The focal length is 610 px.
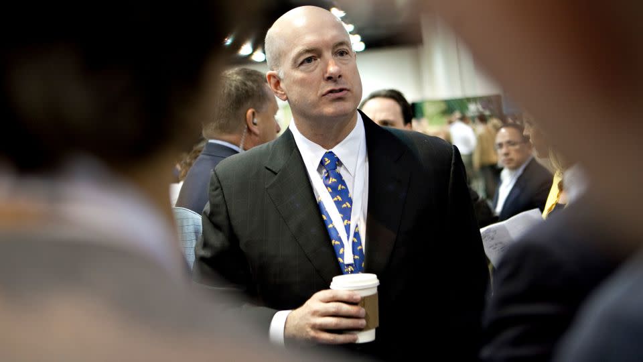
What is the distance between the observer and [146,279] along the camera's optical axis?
0.49m

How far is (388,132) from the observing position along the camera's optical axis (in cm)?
225

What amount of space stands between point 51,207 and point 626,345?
0.47m

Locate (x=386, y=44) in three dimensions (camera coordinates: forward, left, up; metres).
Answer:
(14.59, -1.57, 3.27)

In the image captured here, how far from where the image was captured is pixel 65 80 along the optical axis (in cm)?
55

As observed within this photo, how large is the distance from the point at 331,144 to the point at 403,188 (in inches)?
12.9

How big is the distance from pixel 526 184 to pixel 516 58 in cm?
357

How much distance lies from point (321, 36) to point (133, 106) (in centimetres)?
175

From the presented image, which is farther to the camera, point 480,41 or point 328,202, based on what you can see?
point 328,202

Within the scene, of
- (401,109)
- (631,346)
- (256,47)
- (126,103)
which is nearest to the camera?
(631,346)

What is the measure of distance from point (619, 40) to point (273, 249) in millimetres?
1710

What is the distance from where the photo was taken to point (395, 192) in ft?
6.80

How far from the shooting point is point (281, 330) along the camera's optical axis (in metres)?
1.91

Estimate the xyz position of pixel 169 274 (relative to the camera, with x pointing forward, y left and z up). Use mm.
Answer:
(516, 129, -79)

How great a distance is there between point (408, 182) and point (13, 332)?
1743mm

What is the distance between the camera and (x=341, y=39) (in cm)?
229

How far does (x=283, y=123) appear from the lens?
37.2 feet

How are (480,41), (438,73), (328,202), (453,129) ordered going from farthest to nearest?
(438,73) > (453,129) > (328,202) > (480,41)

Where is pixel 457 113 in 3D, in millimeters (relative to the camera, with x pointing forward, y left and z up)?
(7449, -1663, 825)

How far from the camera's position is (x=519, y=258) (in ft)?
2.73

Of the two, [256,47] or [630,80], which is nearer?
[630,80]

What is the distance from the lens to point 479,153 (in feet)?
22.1

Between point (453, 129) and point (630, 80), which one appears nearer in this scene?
point (630, 80)
